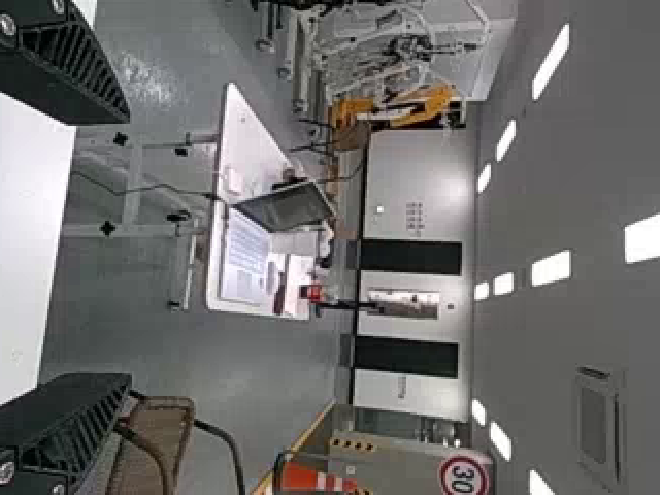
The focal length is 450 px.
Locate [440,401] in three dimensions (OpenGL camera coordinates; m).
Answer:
(2.202, -3.107, -9.242)

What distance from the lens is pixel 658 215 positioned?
295.1 centimetres

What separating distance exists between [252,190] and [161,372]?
4.281 feet

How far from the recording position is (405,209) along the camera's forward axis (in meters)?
10.19

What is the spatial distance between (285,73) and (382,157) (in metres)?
6.71

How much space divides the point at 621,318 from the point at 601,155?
1.43 meters

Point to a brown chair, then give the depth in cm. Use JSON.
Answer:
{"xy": [159, 423], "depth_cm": 137.2}

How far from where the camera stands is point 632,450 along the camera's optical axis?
3.18 meters

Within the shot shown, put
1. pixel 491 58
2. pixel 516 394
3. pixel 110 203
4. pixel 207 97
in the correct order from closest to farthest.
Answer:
1. pixel 110 203
2. pixel 207 97
3. pixel 516 394
4. pixel 491 58

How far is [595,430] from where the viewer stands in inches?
145.84

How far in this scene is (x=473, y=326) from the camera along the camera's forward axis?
9514 millimetres

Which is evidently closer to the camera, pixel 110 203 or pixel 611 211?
pixel 110 203

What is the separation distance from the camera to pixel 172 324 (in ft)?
7.46

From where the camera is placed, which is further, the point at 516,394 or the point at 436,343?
the point at 436,343

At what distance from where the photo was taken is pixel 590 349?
3.91 meters

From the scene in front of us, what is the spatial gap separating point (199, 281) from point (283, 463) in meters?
2.65

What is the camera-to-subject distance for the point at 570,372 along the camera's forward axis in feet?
14.16

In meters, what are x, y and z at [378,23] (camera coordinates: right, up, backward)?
(0.512, 2.418, -4.858)
